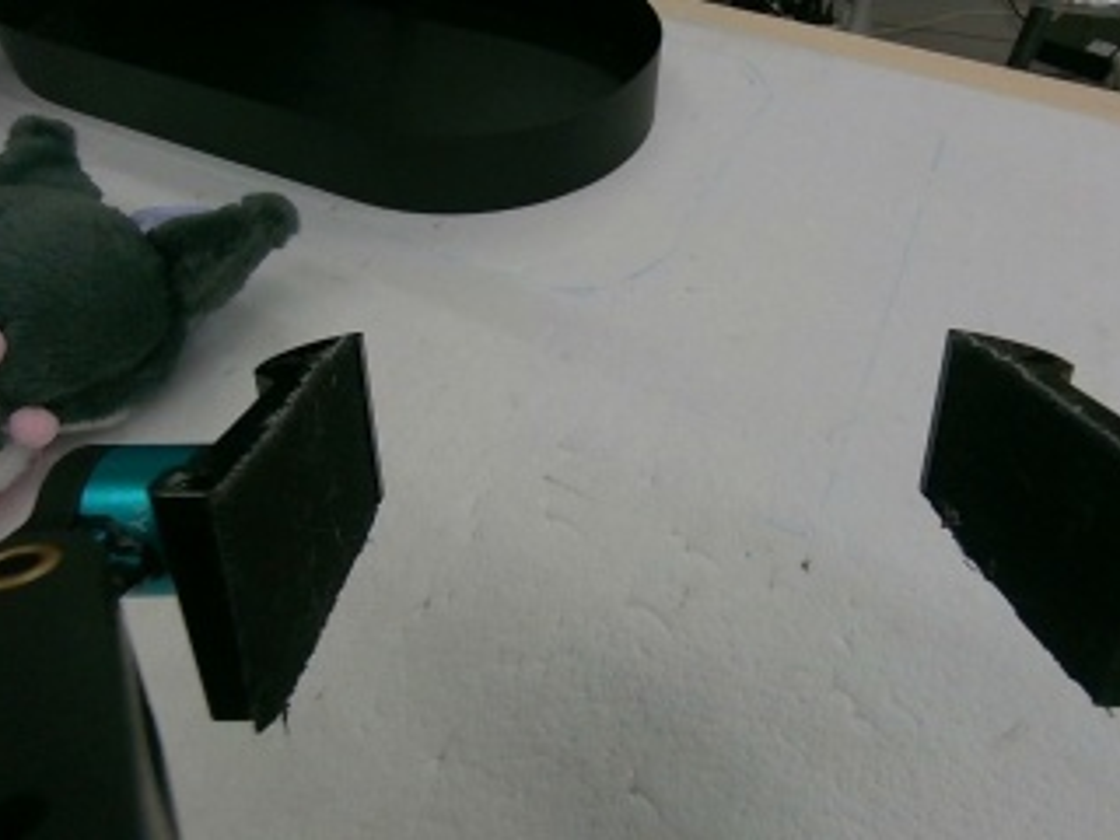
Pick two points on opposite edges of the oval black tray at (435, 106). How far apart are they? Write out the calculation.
Actual size ~ 22.6 cm
Edge pixels: (71, 106), (652, 106)
Apparent size = 652 - 71 = 581 px
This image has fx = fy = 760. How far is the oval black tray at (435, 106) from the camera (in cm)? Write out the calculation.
Depth = focal length * actual size / apparent size = 760 * 22.6 / 581 = 29.6 cm
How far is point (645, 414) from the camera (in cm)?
20.3
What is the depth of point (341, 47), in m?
0.33
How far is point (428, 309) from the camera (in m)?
0.23
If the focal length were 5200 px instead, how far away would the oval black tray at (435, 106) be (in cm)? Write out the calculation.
Depth = focal length * actual size / apparent size = 5200 * 22.6 / 581 = 202.3 cm
